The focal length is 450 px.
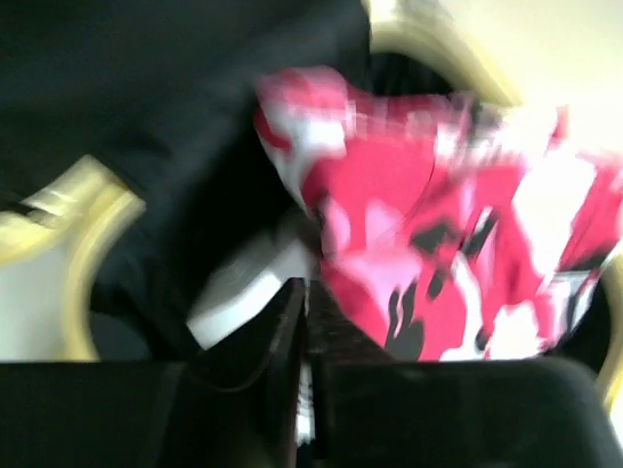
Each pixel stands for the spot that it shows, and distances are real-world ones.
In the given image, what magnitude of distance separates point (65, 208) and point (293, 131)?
0.152 m

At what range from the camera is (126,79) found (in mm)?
240

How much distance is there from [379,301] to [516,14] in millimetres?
427

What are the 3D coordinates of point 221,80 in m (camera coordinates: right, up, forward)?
(-0.061, 0.105, 0.307)

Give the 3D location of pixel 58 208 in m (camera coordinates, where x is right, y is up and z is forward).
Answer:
(-0.148, 0.015, 0.264)

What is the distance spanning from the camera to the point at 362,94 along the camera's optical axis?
0.424 metres

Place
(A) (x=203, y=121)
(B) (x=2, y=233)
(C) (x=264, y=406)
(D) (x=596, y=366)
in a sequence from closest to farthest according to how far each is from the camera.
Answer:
(C) (x=264, y=406)
(B) (x=2, y=233)
(A) (x=203, y=121)
(D) (x=596, y=366)

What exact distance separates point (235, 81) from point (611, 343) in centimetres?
43.9

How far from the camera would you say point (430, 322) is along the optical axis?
0.978 feet

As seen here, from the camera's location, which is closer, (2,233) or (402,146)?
(2,233)

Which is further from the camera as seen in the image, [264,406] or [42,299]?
[42,299]

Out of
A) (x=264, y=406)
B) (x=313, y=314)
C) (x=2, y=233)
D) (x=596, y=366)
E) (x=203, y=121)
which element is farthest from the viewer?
(x=596, y=366)

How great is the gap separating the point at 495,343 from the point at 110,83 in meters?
0.318

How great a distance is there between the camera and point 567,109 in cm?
54.2

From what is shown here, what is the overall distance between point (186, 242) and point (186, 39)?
137 mm

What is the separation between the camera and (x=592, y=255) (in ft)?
1.164

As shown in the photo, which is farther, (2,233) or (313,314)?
(2,233)

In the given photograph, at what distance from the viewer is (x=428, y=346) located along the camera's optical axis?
11.76 inches

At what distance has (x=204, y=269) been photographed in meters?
0.340

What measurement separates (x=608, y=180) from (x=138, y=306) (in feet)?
1.208

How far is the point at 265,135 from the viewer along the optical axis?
329 millimetres

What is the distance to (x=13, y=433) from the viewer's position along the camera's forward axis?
0.031m

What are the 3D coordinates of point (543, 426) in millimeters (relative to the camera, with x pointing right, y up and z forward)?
(16, -13, 30)
